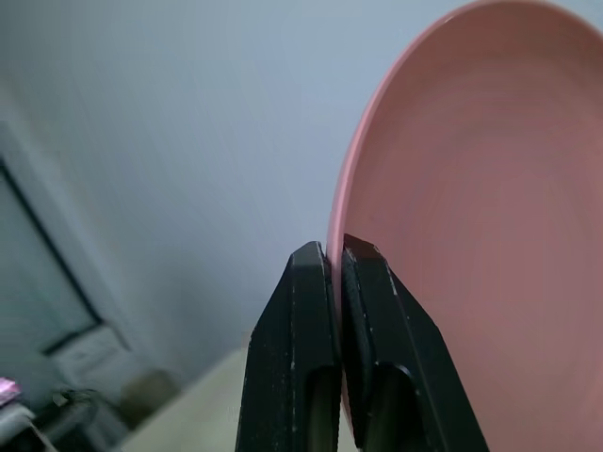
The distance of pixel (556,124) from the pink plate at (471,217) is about 0.063 m.
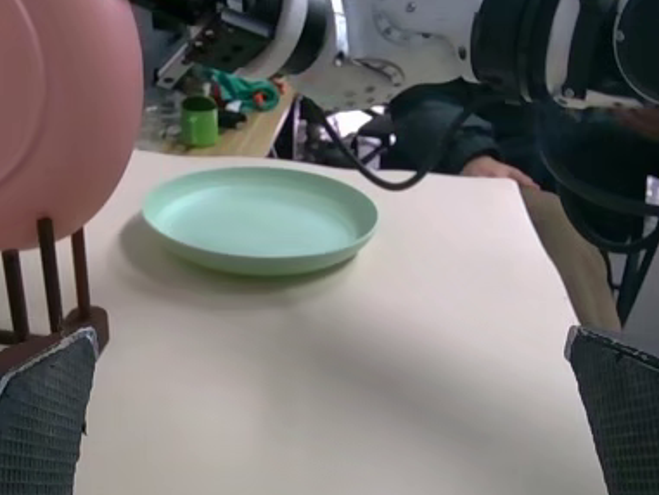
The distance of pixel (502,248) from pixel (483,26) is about 0.248 m.
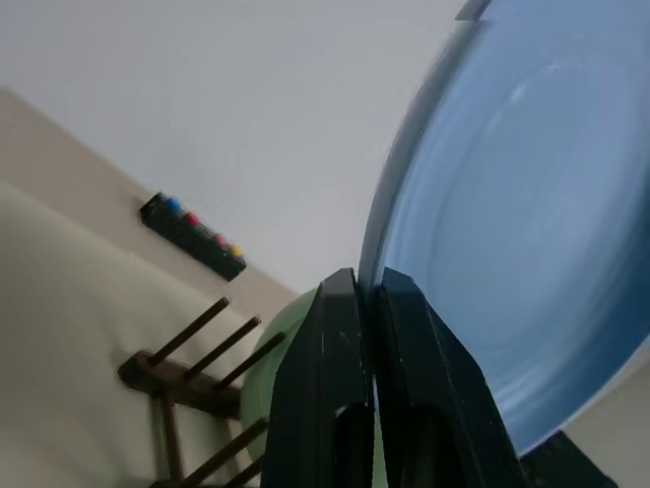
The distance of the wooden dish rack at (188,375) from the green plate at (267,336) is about 0.074 m.
